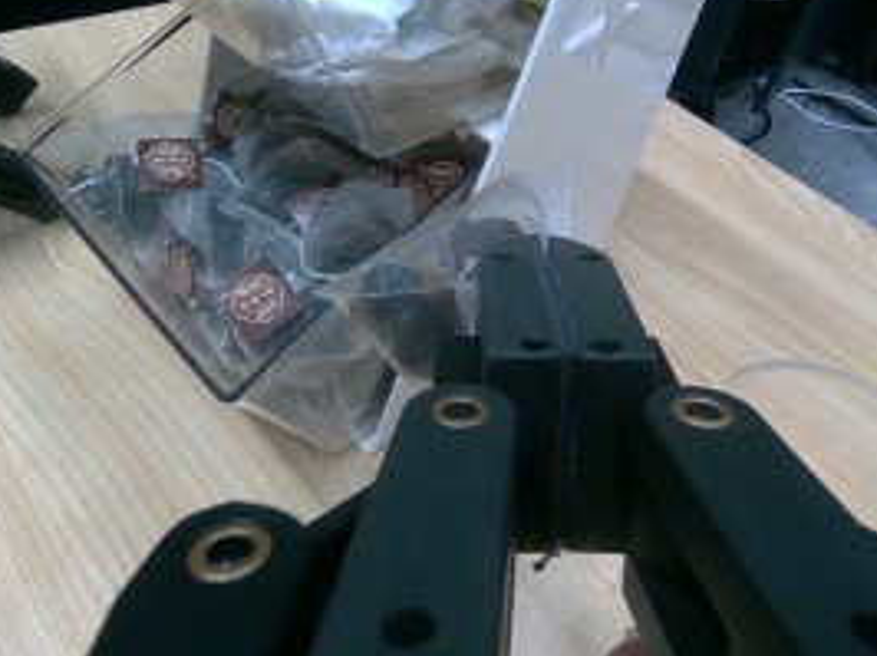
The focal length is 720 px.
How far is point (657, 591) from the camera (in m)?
0.07
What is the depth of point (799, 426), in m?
0.30
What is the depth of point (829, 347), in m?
0.34
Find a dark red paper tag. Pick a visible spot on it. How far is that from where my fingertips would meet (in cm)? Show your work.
Where the fingertips would meet: pixel (523, 308), depth ≈ 11.2 cm
Dark red paper tag: pixel (262, 304), depth ≈ 21.1 cm
Ahead = object depth − fingertip depth = 21.1 − 11.2 = 9.9 cm
Right of the fingertips ≈ -6.9 cm
Down from the fingertips ≈ 0.5 cm
Straight-line distance = √(ahead² + right² + down²) = √(9.9² + (-6.9)² + 0.5²) = 12.1 cm
